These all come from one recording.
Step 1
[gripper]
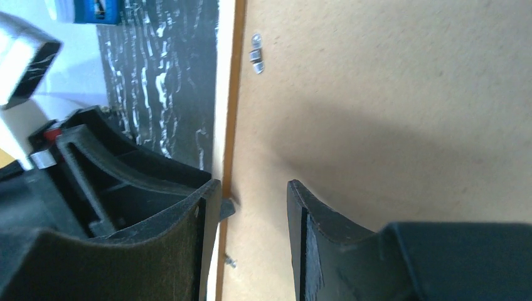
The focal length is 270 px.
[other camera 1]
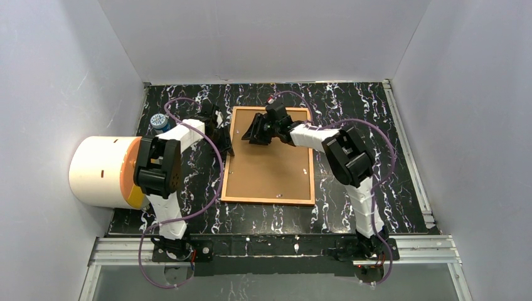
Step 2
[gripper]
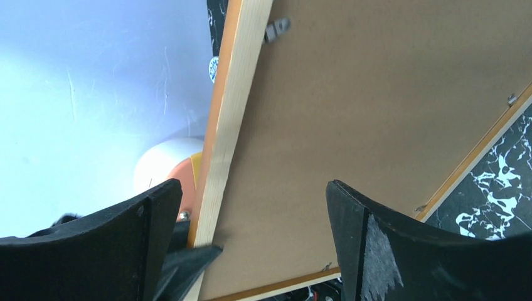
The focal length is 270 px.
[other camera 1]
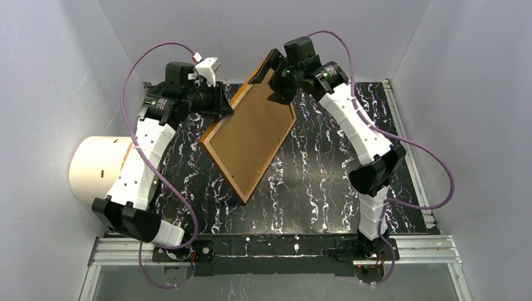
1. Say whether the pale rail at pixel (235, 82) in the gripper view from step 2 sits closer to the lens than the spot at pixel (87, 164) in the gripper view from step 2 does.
Yes
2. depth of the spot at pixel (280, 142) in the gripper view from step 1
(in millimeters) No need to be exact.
The spot at pixel (280, 142) in the gripper view from step 1 sits about 170 mm away.
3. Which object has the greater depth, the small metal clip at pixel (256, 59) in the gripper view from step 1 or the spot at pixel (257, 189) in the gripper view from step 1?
The spot at pixel (257, 189) in the gripper view from step 1.
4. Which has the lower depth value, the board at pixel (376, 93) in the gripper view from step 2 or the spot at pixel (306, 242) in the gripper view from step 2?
That would be the board at pixel (376, 93) in the gripper view from step 2.
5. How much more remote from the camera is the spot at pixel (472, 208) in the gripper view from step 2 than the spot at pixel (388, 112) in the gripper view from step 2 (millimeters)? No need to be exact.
Depth difference is 130 mm.
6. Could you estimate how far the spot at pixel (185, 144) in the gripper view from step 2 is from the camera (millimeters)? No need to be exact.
About 633 mm.
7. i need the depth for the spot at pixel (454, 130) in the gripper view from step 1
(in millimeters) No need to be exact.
It's 102 mm away.
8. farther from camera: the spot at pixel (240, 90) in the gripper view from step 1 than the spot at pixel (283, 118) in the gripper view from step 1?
Yes
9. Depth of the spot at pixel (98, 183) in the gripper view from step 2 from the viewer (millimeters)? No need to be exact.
597 mm, roughly.
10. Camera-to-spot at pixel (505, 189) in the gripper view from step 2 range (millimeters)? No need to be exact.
Looks like 324 mm.
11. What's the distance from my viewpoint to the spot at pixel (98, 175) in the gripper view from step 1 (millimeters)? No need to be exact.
Its depth is about 160 mm.
